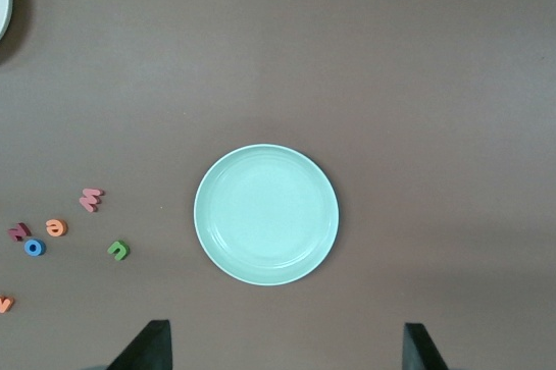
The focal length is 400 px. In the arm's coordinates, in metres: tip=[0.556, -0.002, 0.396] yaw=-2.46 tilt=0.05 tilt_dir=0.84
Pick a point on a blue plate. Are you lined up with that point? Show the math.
Blue plate: pixel (265, 204)
Spot straight below the gripper: (318, 197)
Gap right in the image ≈ -0.074 m
Gap up in the image ≈ -0.011 m
Image right, in the arm's axes = (cos(yaw), sin(yaw)) = (cos(-2.46), sin(-2.46)) = (-0.777, -0.630)
Image up, in the arm's axes = (-sin(yaw), cos(yaw)) = (0.630, -0.777)
Move = gap right × image right + gap up × image up = -0.074 × (-0.777, -0.630) + (-0.011) × (0.630, -0.777) = (0.051, 0.055) m
New position = tip + move = (0.556, -0.002) + (0.051, 0.055) = (0.607, 0.053) m
Distance to move = √(0.051² + 0.055²) = 0.075 m
Lined up (within 0.02 m)? 0.075 ≥ 0.02, so no
